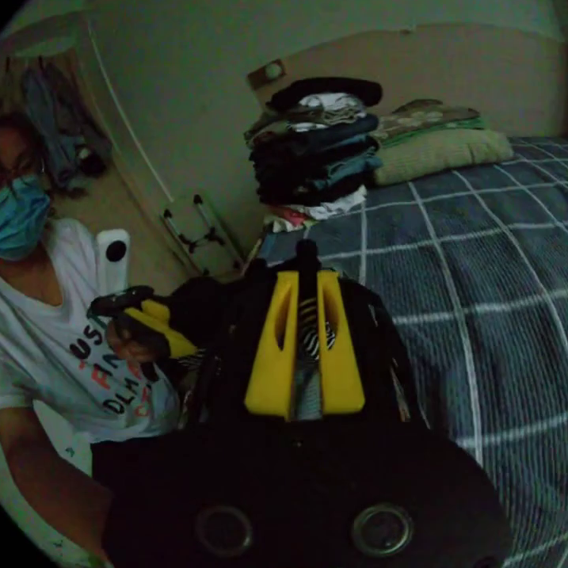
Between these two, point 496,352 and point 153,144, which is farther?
point 153,144

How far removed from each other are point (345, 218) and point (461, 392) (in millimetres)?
757

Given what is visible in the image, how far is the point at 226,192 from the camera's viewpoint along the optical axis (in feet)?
6.716

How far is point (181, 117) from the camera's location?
1.543 m

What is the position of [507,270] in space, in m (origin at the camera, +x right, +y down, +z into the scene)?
(0.565, -0.030, 0.382)

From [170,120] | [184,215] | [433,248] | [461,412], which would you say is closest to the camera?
[461,412]

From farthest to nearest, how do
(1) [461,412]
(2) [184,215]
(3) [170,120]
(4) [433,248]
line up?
1. (2) [184,215]
2. (3) [170,120]
3. (4) [433,248]
4. (1) [461,412]

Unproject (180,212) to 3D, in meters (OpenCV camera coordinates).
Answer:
(-1.206, -0.794, 2.355)

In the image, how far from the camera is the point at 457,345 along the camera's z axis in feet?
1.187

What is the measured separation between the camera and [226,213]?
7.361ft

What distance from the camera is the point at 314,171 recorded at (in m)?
0.781

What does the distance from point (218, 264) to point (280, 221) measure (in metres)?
2.004

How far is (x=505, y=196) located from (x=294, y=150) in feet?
2.759

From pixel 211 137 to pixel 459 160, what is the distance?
1.863 metres

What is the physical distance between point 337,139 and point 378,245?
0.441 m

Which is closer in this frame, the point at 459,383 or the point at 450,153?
the point at 459,383

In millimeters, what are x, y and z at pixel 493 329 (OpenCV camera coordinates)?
(435, 102, 330)

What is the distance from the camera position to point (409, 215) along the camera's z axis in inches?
28.34

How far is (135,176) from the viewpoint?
2.041 m

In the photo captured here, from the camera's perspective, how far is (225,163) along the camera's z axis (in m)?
1.820

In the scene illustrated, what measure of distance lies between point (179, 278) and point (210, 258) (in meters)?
0.521

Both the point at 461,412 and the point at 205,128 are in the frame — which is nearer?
the point at 461,412

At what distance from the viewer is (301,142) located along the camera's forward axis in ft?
2.222
